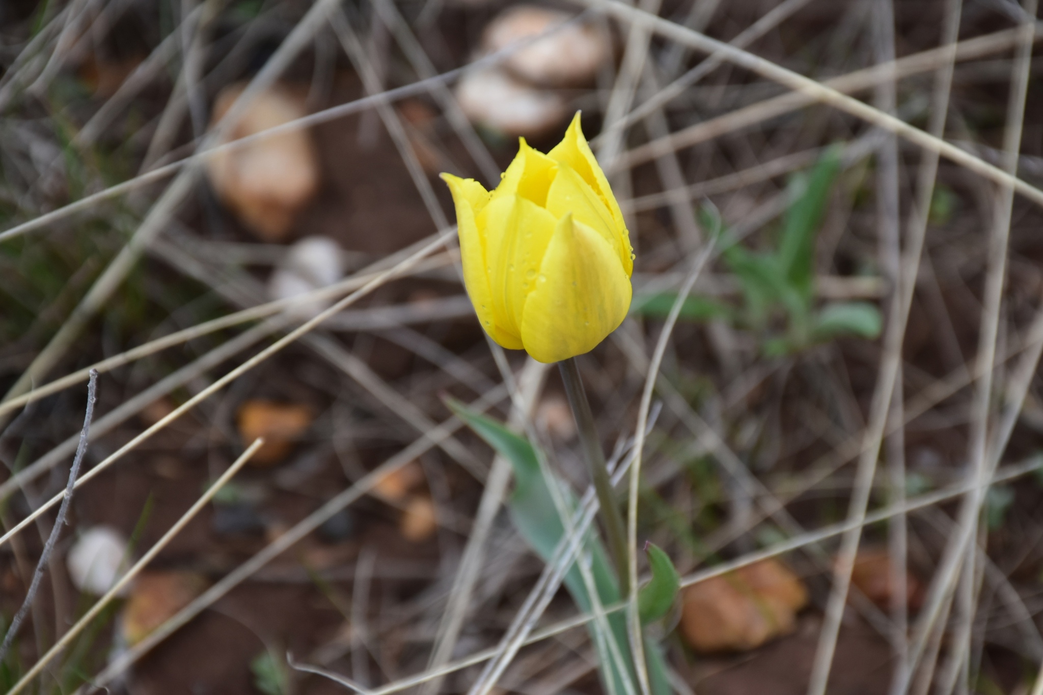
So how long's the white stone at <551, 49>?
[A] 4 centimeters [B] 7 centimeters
A
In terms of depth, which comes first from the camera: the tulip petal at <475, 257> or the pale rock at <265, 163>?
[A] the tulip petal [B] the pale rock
A
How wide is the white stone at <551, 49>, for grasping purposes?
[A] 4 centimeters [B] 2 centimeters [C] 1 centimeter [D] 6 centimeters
B
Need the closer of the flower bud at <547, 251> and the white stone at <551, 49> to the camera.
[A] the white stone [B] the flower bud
B
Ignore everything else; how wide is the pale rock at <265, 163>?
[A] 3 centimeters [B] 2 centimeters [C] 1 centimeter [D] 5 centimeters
A
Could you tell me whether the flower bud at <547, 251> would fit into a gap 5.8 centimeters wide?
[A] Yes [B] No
A
